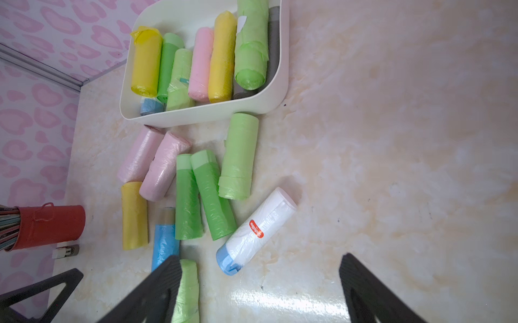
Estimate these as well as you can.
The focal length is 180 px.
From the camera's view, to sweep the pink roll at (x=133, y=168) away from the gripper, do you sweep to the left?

yes

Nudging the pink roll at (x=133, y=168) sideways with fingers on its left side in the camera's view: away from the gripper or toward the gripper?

toward the gripper

